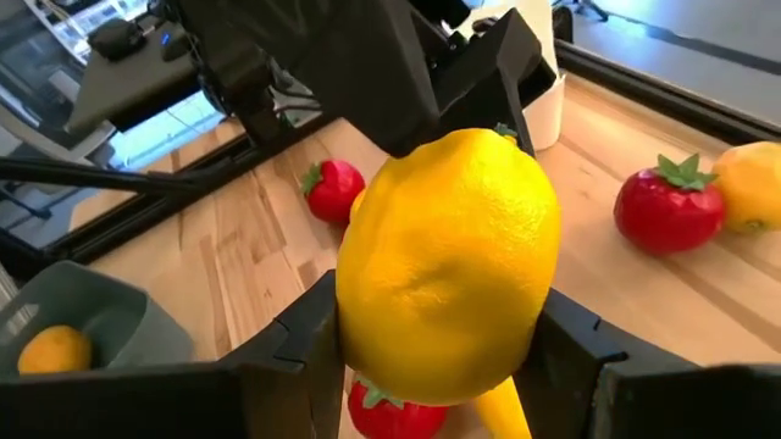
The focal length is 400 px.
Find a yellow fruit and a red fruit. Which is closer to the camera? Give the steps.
Yellow fruit: at (448, 251), depth: about 7.4 cm
Red fruit: at (334, 183), depth: about 40.6 cm
Compare the depths: 7.4 < 40.6
Closer: yellow fruit
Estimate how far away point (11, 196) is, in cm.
237.8
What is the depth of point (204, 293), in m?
0.444
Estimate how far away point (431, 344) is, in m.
0.077
